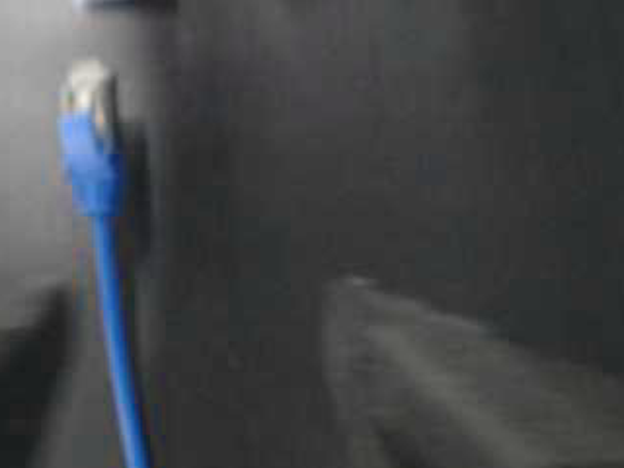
### What distance separates the spot at (x=546, y=270) from the camera in m? Leave out the unit.
0.301

### What's the depth of the spot at (x=379, y=106) in this frame in m? Leave out the unit.
0.312

### Camera distance of the spot at (x=582, y=174) in m? Leave out the unit.
0.307

### depth of the spot at (x=609, y=45)
I need it in m. Leave out the unit.
0.316

### Camera-to-spot at (x=379, y=211) range in m? Leave out the unit.
0.305

